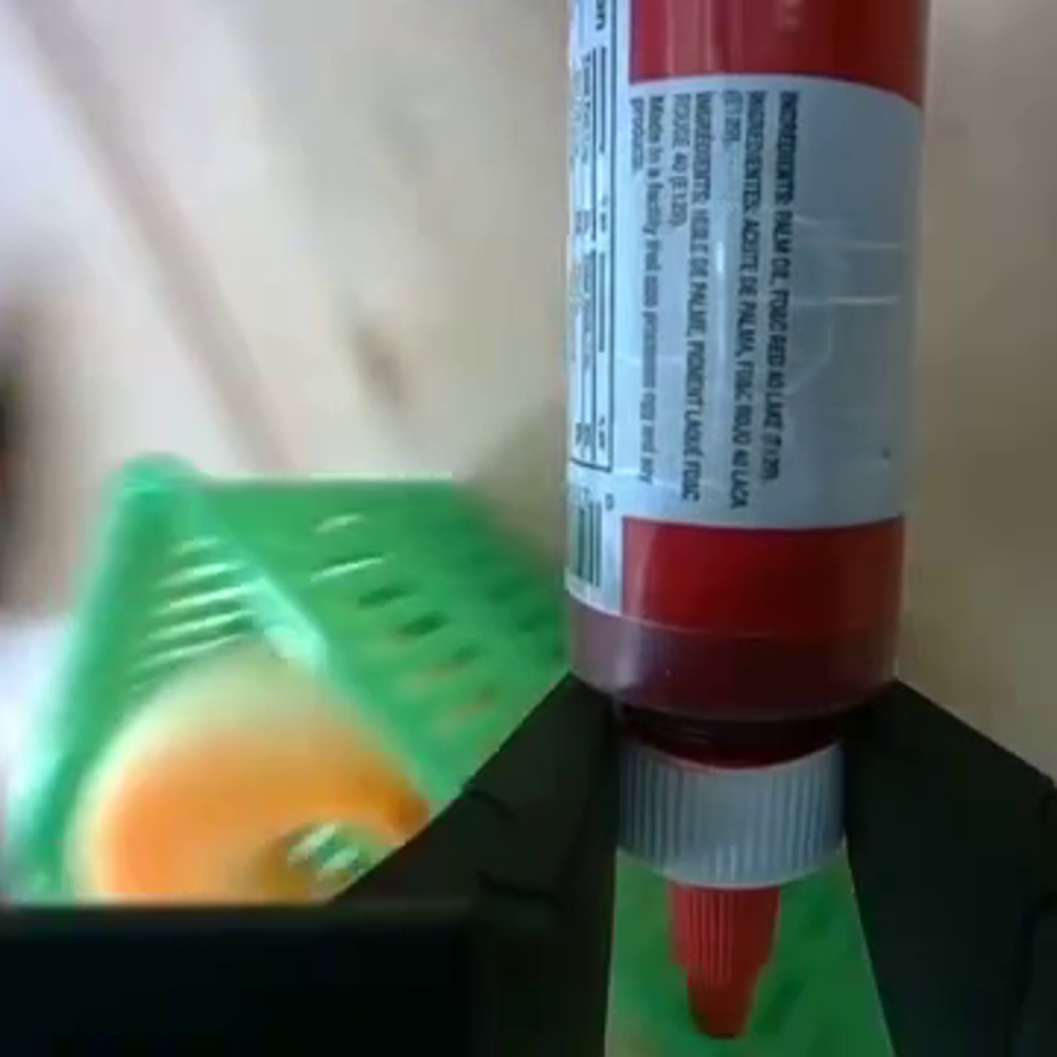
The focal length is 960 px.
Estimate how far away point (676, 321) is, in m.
0.080
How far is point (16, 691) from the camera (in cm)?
27.5
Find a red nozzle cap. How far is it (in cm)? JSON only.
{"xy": [720, 920], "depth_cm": 9.6}
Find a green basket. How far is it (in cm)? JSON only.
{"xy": [356, 571], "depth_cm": 14.7}
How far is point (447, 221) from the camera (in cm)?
15.9
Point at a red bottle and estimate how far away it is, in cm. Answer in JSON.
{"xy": [747, 98], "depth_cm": 7.5}
